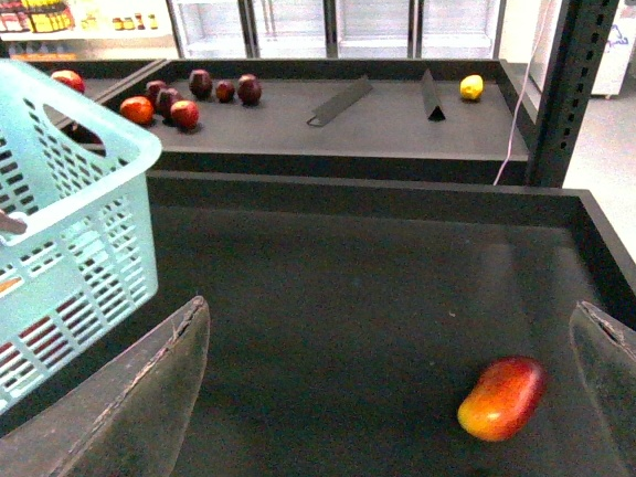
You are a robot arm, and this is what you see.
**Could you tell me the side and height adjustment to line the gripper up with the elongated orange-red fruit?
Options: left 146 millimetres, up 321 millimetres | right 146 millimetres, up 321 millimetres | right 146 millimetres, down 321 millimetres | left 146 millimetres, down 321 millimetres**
right 146 millimetres, down 321 millimetres

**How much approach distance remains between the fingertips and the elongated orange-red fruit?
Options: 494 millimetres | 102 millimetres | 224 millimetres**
224 millimetres

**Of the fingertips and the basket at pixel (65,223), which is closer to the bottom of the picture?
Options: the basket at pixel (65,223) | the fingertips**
the fingertips

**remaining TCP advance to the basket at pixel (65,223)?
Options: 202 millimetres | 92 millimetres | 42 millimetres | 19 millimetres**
202 millimetres

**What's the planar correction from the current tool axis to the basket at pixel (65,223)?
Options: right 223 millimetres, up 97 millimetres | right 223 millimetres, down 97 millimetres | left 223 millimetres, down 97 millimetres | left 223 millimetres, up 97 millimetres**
left 223 millimetres, down 97 millimetres

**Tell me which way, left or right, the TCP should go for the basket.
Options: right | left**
left

